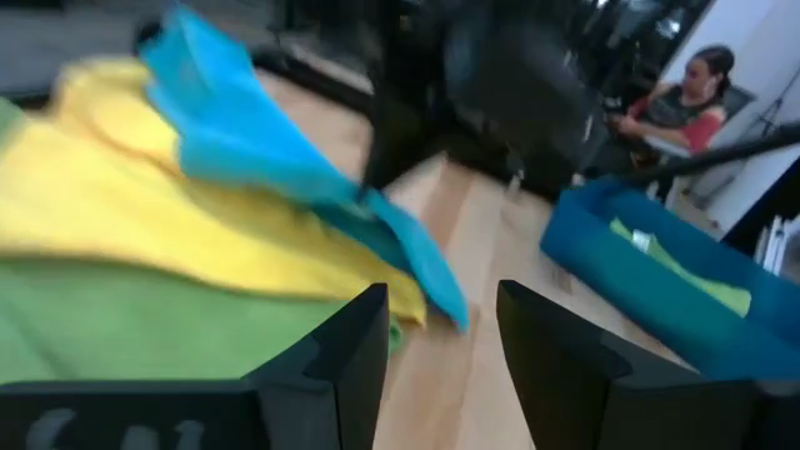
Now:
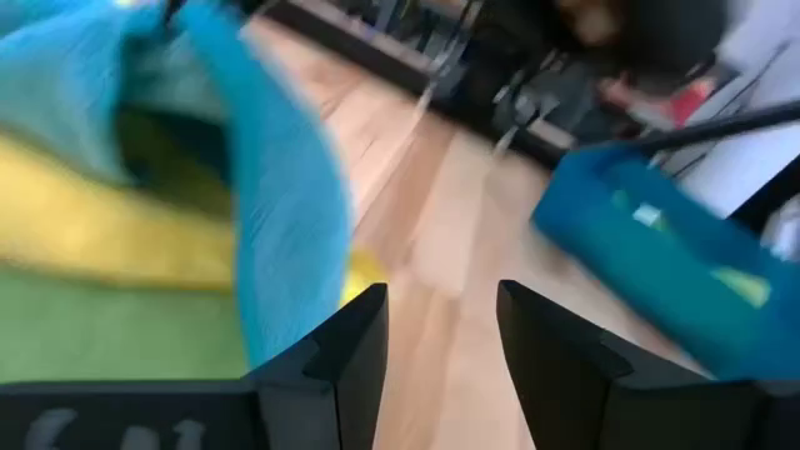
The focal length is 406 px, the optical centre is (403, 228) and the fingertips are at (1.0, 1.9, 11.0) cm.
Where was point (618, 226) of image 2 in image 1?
[613, 250]
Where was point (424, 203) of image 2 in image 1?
[450, 236]
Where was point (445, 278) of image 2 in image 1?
[468, 293]
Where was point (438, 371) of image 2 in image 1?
[463, 369]
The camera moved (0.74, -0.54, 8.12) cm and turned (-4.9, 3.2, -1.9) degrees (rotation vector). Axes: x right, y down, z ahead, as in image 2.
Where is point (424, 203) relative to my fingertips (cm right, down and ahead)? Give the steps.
In image 1: (450, 236)
Lens distortion: small
Without the rotation = (450, 236) rotated by (4.9, -3.2, 1.9) degrees = (427, 202)
Shift in x = 427 − 424 = 3 px, too small to triangulate
Depth by eye ≈ 32.2 cm
Right of the camera = (x − centre x) × depth / focal length = (424 − 403) × 32.2 / 406 = 1.7 cm
Down from the camera = (y − centre y) × depth / focal length = (203 − 228) × 32.2 / 406 = -2.0 cm
Offset = (right, down, depth) − fingertips = (1.7, -2.0, 32.2) − (1.0, 1.9, 11.0) = (0.7, -3.9, 21.2) cm
Between the fingers? no
